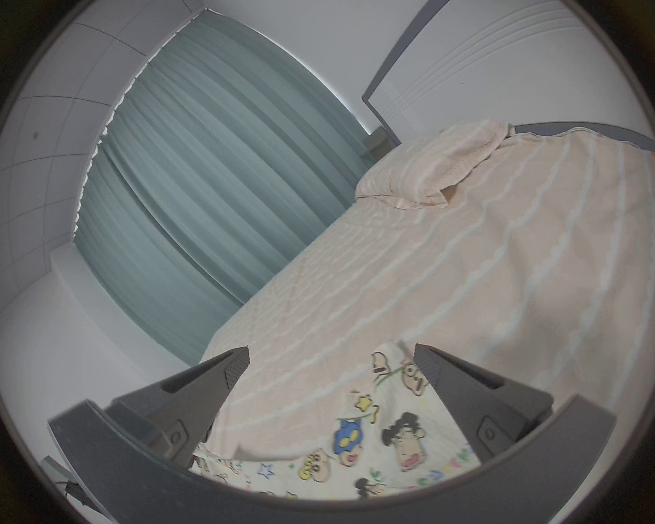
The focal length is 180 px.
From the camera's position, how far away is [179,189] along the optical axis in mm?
1100

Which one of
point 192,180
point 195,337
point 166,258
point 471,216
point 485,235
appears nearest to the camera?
point 485,235

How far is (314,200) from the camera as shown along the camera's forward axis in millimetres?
1277

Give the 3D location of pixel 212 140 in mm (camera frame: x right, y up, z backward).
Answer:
(-858, 910, -1008)

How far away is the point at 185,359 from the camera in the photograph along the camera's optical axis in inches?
71.59

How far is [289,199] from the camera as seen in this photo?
125.1 centimetres

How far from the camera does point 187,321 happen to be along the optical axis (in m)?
1.583

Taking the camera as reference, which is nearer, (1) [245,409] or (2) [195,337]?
(1) [245,409]

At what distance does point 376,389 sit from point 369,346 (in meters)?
0.086

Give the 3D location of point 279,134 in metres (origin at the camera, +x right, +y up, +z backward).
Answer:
(-0.346, 0.917, -1.079)

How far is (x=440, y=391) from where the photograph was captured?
2.44 inches

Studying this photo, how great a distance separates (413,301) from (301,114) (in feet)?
4.678

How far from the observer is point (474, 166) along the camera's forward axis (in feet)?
1.121

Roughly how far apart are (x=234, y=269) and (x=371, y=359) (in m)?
1.450

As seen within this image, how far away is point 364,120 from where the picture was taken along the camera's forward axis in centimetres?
100.5

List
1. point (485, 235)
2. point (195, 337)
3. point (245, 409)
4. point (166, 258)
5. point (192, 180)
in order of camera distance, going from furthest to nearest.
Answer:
point (195, 337) > point (166, 258) > point (192, 180) > point (245, 409) > point (485, 235)

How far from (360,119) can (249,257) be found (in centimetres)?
135.3

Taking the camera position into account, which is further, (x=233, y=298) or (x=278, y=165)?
(x=233, y=298)

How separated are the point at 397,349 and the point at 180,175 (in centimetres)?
171.7

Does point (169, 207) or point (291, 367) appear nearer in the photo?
point (291, 367)

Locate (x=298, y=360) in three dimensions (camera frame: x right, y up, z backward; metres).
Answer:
(-0.060, -0.207, -0.341)

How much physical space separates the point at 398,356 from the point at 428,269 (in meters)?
0.152

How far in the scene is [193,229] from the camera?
1.233 m
